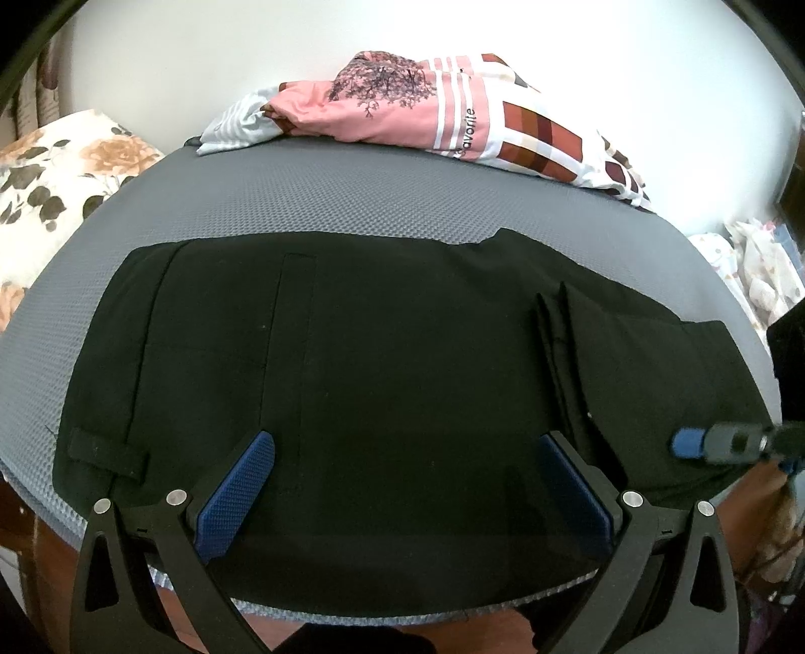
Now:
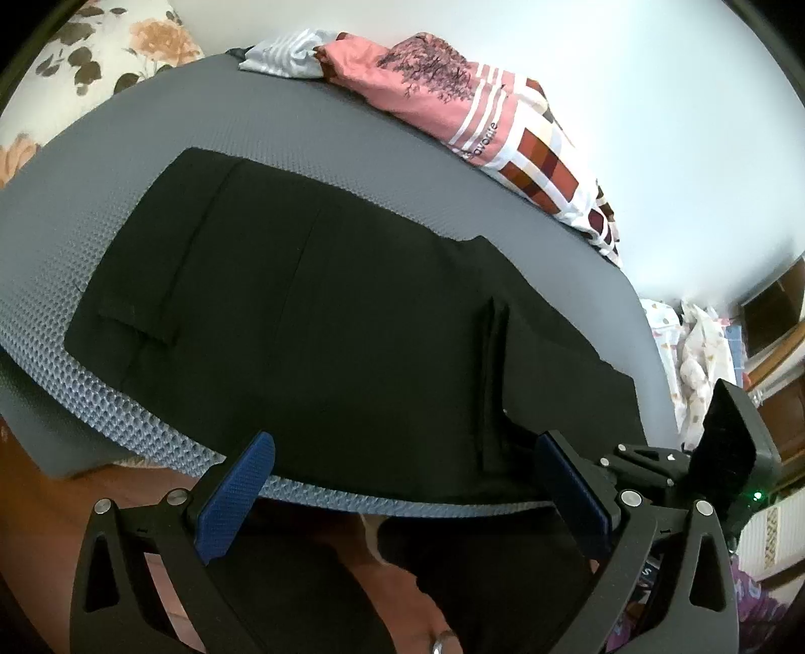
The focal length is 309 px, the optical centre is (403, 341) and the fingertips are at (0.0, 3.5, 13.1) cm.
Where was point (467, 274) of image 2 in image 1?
[498, 277]
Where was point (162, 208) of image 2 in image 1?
[110, 323]
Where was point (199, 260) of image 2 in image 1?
[154, 371]
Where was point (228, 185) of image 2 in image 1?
[170, 273]
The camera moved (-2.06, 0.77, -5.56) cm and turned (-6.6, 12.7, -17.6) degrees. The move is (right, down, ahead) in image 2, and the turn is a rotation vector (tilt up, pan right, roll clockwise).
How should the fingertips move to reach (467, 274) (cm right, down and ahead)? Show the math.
Same point in image 1: (498, 277)
Lens distortion: too large to triangulate
Depth ≈ 24.8 cm
Right of the camera ≈ 5.3 cm
Down from the camera ≈ -5.5 cm
Offset = (right, down, depth) − fingertips = (5.3, -5.5, 24.8) − (0.0, 3.5, 13.1) = (5.3, -9.0, 11.7) cm
Would the fingertips close on that exact spot? no
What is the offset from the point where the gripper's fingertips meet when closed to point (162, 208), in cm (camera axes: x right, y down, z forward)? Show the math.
Same point in image 1: (110, 323)
Lens distortion: too large to triangulate
Depth ≈ 12.1 cm
Right of the camera ≈ -13.4 cm
Down from the camera ≈ -7.4 cm
Offset = (right, down, depth) − fingertips = (-13.4, -7.4, 12.1) − (0.0, 3.5, 13.1) = (-13.4, -10.9, -1.0) cm
Would the fingertips close on that exact spot? no
